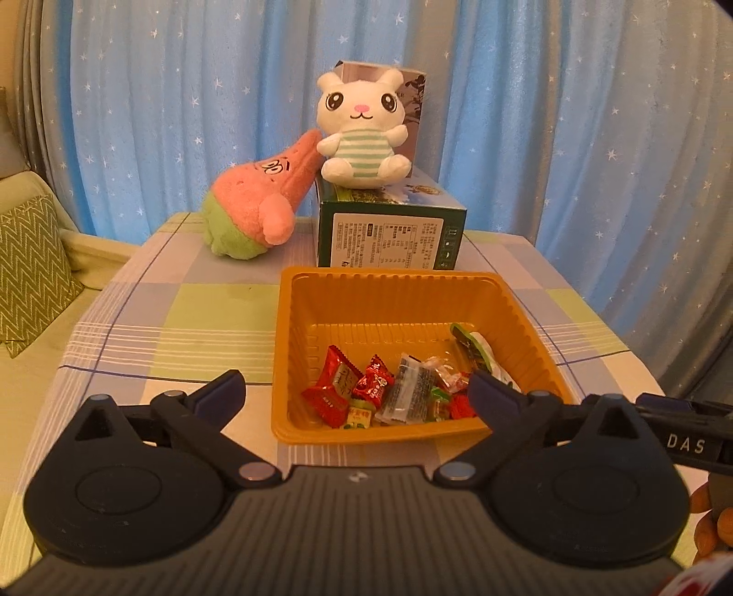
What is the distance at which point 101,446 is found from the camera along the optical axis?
2.16 inches

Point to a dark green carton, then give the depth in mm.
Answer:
[389, 234], 456 mm

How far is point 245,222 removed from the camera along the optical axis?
1.538 feet

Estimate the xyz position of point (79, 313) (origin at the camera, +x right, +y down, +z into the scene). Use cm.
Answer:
(-87.5, 7.5, 81.1)

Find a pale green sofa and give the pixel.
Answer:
(47, 363)

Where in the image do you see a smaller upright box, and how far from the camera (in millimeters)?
(412, 91), 474 millimeters

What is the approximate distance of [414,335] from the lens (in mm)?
413

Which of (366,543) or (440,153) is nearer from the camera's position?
(366,543)

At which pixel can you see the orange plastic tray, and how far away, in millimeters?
(394,293), 404 millimeters

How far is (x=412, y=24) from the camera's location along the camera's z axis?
52.6cm

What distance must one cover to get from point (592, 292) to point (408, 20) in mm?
829

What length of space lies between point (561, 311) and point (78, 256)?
52.97 inches

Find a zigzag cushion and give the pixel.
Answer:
[32,270]

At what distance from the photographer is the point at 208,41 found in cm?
59.1

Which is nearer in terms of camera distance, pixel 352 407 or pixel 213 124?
pixel 352 407

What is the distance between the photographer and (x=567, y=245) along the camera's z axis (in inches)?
31.29

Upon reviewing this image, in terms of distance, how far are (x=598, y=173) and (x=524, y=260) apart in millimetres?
350

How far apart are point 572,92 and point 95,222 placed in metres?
1.542

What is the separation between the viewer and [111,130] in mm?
791

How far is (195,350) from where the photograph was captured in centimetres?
35.6

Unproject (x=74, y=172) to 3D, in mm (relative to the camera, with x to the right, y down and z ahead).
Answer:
(-1023, -426, 861)

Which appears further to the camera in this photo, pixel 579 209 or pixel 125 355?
pixel 579 209

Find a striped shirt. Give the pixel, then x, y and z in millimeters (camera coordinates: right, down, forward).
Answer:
(362, 133), at (6, -205, 416)
